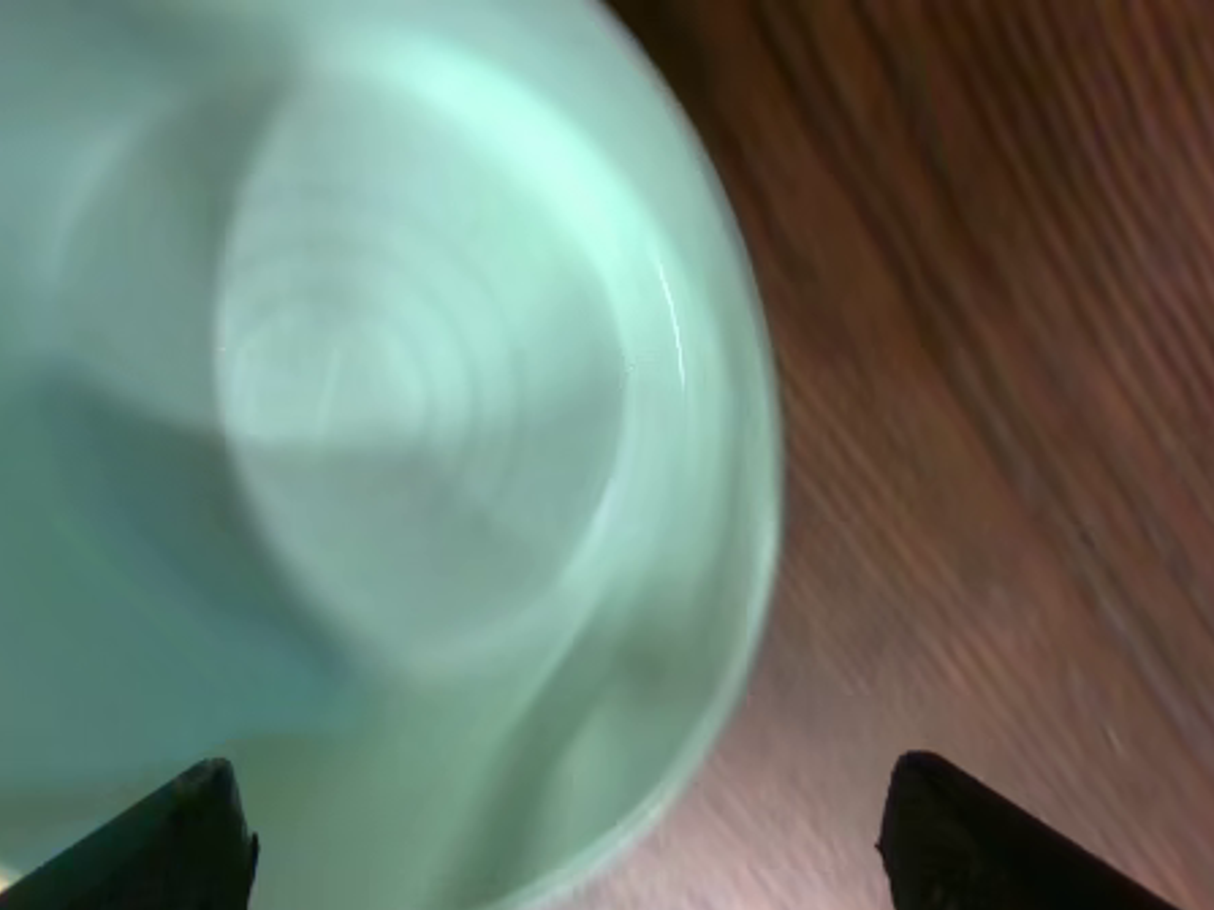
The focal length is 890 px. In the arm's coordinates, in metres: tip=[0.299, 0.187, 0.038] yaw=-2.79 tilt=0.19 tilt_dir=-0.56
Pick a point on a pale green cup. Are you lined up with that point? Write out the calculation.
Pale green cup: pixel (243, 422)
Where the gripper would land: (575, 755)
Offset right in the image ~ -0.057 m
Offset up in the image ~ 0.030 m
Image right, in the arm's axes = (cos(yaw), sin(yaw)) = (cos(-2.79), sin(-2.79)) = (-0.939, -0.344)
Image up, in the arm's axes = (-sin(yaw), cos(yaw)) = (0.344, -0.939)
Move = offset right * image right + offset up * image up = -0.057 * (-0.939, -0.344) + 0.030 * (0.344, -0.939) = (0.064, -0.009) m
Target = tip + move = (0.299, 0.187) + (0.064, -0.009) = (0.363, 0.178) m
Distance to move = sqrt(0.064**2 + (-0.009)**2) = 0.065 m
Lined up (within 0.02 m)? 0.065 >= 0.02, so no
